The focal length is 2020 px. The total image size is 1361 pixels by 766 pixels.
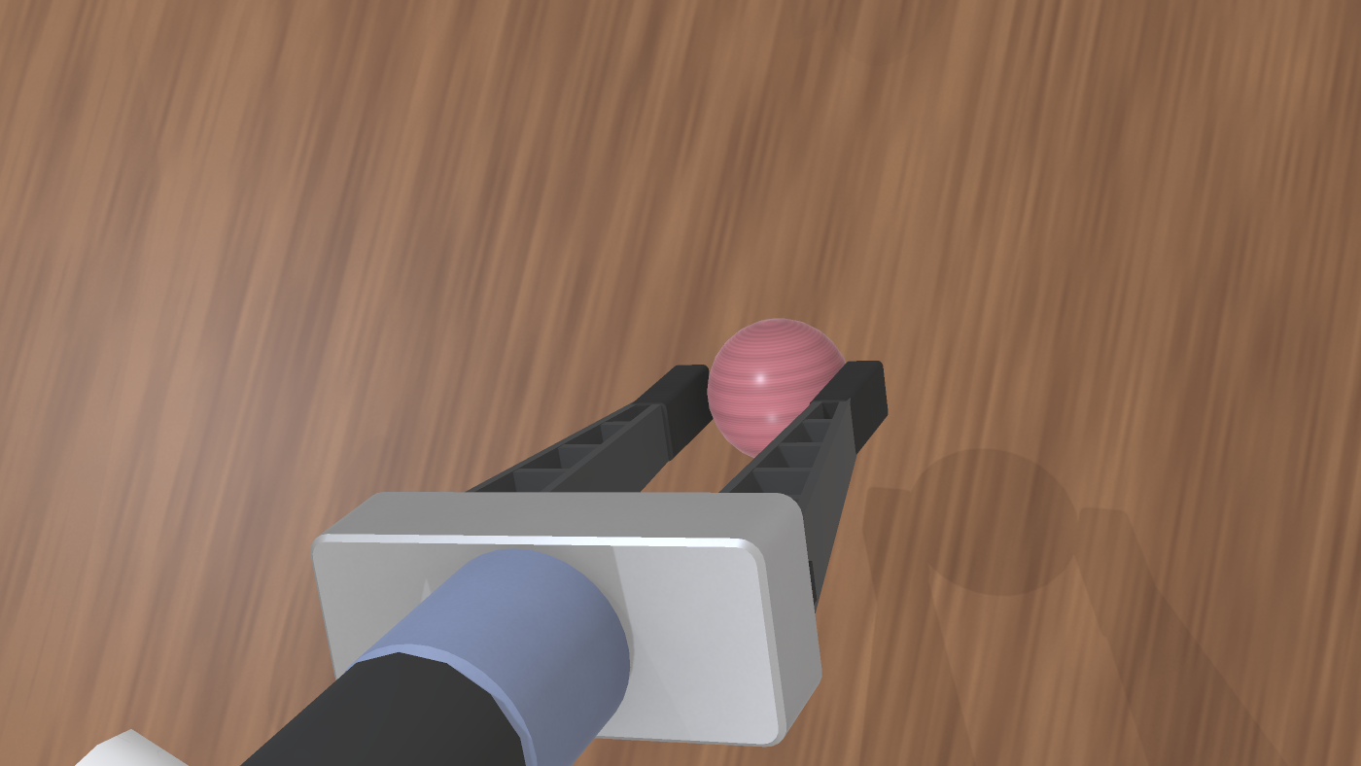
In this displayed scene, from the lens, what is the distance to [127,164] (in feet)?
2.142

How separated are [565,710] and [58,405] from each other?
341 millimetres

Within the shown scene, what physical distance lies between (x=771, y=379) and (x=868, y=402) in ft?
0.083

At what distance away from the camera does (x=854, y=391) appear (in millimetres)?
488

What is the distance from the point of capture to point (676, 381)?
0.516 m

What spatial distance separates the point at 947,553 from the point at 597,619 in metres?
0.275

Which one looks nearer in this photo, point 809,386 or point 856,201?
point 809,386

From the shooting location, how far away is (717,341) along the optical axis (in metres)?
0.640

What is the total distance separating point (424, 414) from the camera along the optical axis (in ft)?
2.090

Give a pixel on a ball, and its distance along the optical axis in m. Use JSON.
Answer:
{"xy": [768, 379], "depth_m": 0.504}

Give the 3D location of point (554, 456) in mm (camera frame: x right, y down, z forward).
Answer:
(-30, 17, 472)

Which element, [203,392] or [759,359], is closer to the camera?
[759,359]

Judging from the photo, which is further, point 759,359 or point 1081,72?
point 1081,72

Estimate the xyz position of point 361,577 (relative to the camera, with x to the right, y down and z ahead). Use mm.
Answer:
(-63, 39, 398)

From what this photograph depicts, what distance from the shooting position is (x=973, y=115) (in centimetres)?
65.3

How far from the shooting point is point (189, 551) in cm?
63.0

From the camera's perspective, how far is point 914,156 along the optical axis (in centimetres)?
65.1

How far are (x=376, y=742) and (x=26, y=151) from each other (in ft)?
1.313
